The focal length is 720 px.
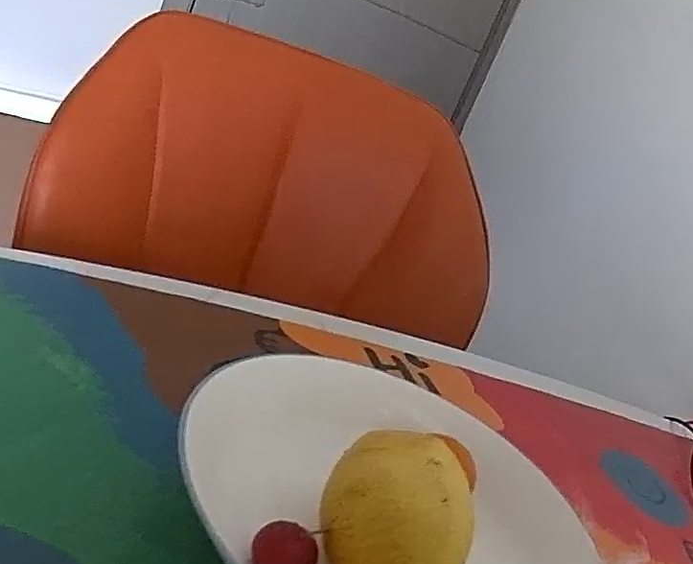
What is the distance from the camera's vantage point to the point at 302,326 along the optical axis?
1.576 ft

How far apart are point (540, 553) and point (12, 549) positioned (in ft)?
0.768

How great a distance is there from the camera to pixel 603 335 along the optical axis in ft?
4.397

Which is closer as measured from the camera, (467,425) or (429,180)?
(467,425)

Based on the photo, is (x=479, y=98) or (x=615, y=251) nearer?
(x=615, y=251)

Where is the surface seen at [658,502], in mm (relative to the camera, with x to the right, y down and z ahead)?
(247, 154, 495)

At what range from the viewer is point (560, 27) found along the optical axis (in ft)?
5.541

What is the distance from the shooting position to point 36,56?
5.195ft

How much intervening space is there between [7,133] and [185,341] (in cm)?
139.7

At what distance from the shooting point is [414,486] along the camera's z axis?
248 millimetres

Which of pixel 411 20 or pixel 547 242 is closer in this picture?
pixel 547 242

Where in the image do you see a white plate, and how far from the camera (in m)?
[229, 409], 0.294 m

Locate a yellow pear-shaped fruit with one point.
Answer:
(397,523)

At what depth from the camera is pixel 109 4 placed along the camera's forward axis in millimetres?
1591

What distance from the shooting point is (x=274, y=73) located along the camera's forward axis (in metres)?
0.722

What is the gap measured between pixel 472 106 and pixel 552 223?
1.826ft

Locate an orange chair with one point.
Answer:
(257, 177)

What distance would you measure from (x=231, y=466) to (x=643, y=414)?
0.518 m

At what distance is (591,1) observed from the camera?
159.1cm

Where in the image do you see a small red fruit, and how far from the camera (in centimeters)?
[283,552], 24.0 centimeters

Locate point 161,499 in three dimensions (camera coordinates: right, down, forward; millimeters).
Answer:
(-74, 87, 272)
